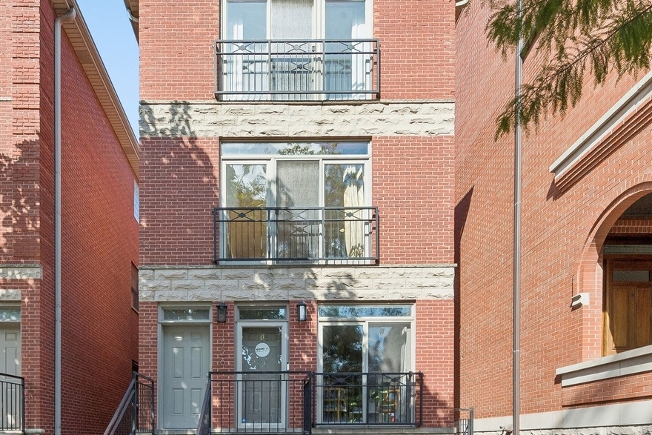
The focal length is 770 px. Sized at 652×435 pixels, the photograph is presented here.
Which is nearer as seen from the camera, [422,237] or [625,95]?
[625,95]

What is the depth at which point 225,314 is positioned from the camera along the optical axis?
13.6 metres

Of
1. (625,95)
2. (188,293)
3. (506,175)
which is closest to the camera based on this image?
(625,95)

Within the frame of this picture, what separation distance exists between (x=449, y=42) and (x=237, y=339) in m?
6.64

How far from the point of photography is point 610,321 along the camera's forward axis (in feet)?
47.0

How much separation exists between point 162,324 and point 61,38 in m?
6.23

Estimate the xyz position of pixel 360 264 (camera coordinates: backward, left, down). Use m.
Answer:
(-13.87, -0.60, 0.84)

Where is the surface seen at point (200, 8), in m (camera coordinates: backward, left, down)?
(-14.21, 2.33, -3.85)

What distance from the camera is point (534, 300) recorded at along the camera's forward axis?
47.2 ft

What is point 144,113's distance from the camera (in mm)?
13841

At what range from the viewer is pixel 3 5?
13.9m

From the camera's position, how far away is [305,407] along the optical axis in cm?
1273

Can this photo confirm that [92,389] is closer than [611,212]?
No

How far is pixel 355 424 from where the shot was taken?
43.8 ft

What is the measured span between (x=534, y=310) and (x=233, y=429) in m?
5.85

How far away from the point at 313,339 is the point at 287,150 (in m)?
3.49

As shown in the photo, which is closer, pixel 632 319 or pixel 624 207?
pixel 624 207

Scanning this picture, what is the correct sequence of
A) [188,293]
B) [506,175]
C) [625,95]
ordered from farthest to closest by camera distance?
[506,175]
[188,293]
[625,95]

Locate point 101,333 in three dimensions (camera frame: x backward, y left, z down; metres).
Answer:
(-17.64, 5.30, 2.72)

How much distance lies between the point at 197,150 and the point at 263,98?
1538 millimetres

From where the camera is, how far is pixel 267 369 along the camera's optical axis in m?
13.8

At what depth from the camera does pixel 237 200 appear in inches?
555

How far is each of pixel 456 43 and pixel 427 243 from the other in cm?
806
